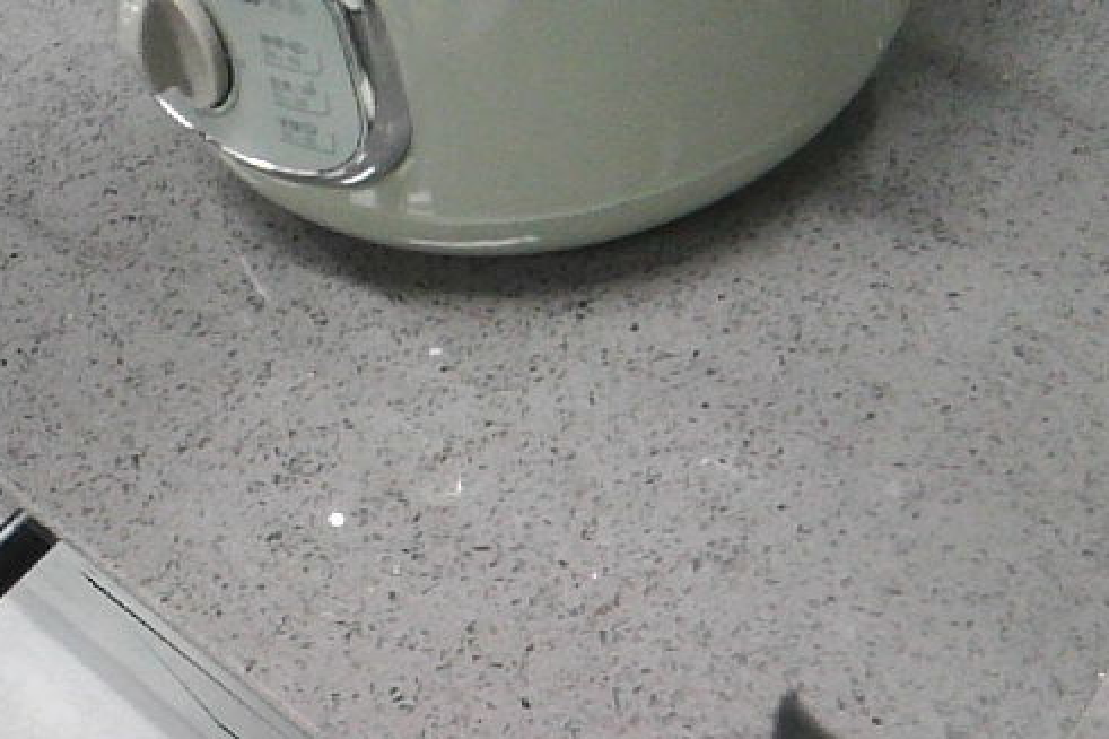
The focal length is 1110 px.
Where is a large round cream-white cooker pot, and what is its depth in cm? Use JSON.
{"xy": [448, 125], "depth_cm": 28.8}
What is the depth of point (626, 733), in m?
0.268
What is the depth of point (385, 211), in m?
0.319
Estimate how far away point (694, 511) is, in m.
0.296
